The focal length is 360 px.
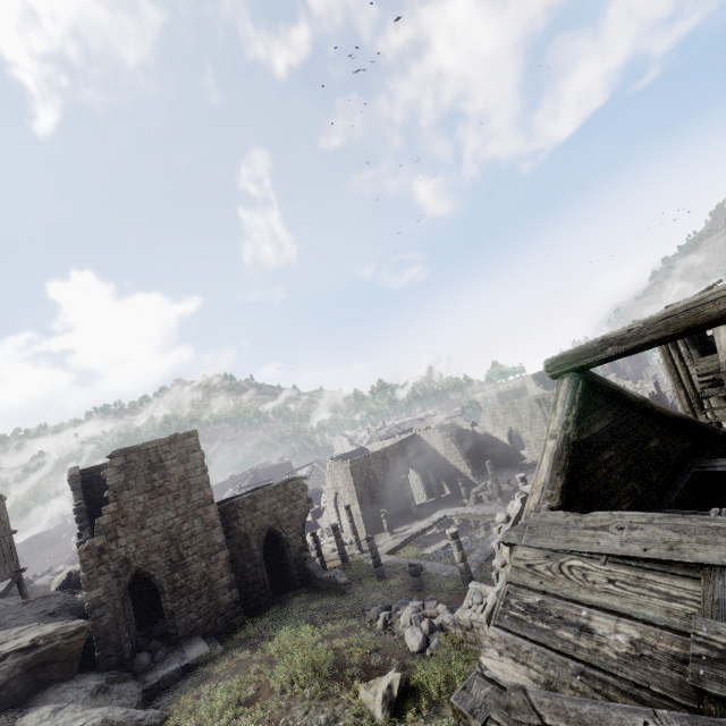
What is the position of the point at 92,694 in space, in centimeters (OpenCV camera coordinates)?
(-980, 1202, 1315)

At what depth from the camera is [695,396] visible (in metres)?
16.7

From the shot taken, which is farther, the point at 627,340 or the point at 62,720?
the point at 62,720

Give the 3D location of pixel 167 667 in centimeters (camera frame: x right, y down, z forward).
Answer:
(-840, 1308, 1559)

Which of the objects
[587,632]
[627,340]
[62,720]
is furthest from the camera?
[62,720]

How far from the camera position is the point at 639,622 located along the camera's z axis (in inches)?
117

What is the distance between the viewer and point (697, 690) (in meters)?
2.38

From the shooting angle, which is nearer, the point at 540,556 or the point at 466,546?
the point at 540,556

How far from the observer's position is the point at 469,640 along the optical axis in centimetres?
1277

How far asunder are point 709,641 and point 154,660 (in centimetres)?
2148

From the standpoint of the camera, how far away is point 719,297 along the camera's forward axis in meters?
4.43

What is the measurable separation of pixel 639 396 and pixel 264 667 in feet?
49.9

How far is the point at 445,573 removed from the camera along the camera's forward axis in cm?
2094

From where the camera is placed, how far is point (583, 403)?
18.9 ft

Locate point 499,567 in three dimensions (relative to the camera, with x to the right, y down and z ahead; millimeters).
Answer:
(5440, 8148, 14445)

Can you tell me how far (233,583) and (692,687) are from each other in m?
21.4

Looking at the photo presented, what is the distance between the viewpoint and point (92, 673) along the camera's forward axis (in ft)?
51.6

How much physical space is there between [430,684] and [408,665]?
5.03ft

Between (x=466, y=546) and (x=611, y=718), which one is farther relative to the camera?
(x=466, y=546)

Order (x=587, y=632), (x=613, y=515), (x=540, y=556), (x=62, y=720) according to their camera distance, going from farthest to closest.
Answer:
1. (x=62, y=720)
2. (x=540, y=556)
3. (x=613, y=515)
4. (x=587, y=632)

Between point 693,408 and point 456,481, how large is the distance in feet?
81.6

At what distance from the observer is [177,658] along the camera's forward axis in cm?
1608

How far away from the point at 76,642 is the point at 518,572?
1875 centimetres
